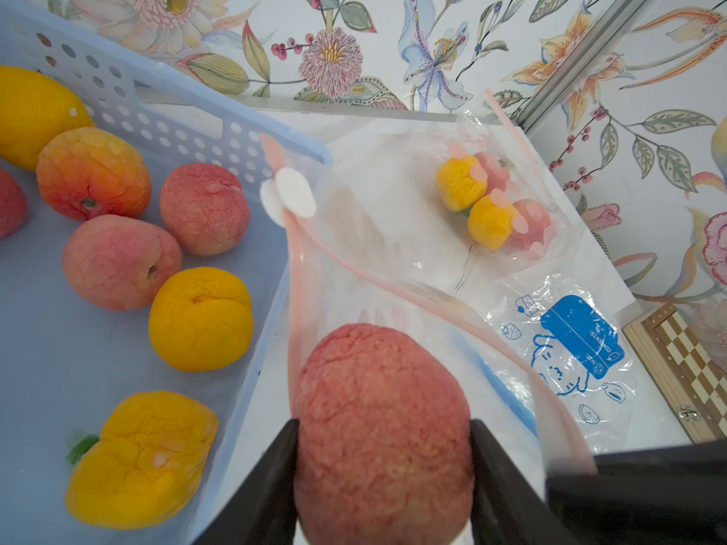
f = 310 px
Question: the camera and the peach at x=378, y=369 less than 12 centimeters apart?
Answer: yes

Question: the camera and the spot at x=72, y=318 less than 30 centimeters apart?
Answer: yes

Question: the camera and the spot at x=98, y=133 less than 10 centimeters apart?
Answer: no

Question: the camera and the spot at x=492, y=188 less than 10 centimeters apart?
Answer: no

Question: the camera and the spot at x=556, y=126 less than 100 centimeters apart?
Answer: yes

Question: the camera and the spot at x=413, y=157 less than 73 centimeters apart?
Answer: yes

